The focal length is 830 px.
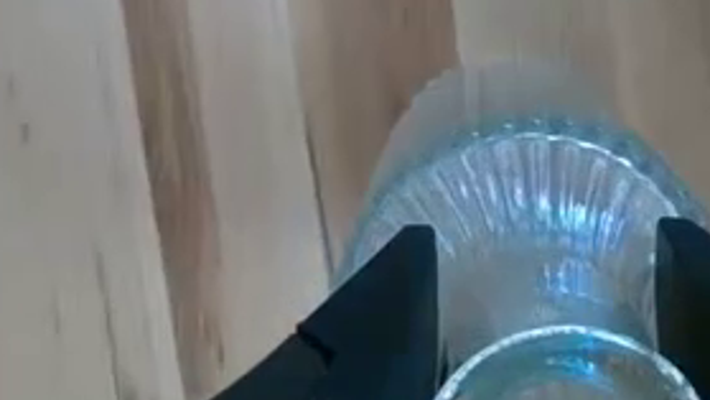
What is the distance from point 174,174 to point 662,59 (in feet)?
0.456

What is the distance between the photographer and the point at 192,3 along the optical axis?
22.6 cm

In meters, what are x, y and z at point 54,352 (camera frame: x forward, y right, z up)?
(0.247, -0.082, -0.041)

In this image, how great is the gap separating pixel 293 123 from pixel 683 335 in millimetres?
155

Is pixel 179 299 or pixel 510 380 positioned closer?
pixel 510 380

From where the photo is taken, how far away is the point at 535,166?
4.14 inches

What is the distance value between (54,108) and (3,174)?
23mm

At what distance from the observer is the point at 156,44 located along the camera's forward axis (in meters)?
0.228

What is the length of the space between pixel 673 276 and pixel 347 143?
0.480ft

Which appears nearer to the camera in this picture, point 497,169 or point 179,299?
point 497,169

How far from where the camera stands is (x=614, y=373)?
0.273 ft

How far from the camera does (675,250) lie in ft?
0.302

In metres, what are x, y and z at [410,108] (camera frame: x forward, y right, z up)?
(0.226, 0.016, 0.025)

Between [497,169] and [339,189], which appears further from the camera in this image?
[339,189]

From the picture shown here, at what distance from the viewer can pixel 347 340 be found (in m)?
0.075

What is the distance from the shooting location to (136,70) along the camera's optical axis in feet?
0.755

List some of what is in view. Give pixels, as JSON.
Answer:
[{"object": "clear vase", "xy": [528, 261]}]

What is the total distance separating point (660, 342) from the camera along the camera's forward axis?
96mm
